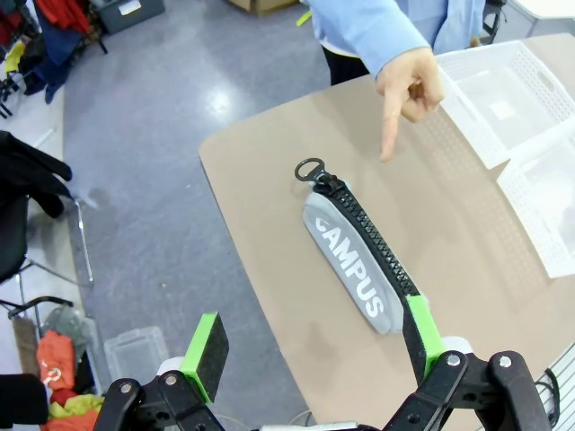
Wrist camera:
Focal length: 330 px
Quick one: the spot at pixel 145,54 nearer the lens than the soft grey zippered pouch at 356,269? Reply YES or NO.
NO
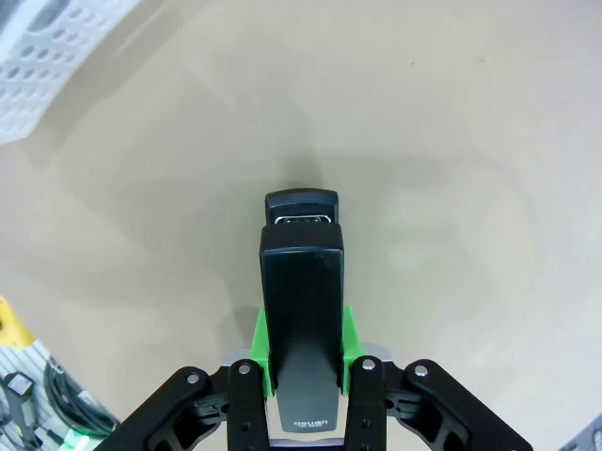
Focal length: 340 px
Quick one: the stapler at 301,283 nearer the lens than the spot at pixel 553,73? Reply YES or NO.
YES
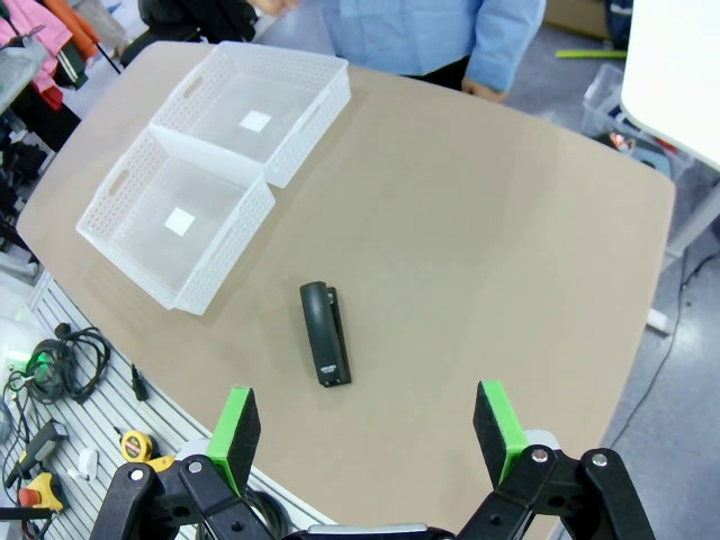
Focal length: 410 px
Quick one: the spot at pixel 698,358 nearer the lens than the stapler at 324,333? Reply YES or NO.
NO
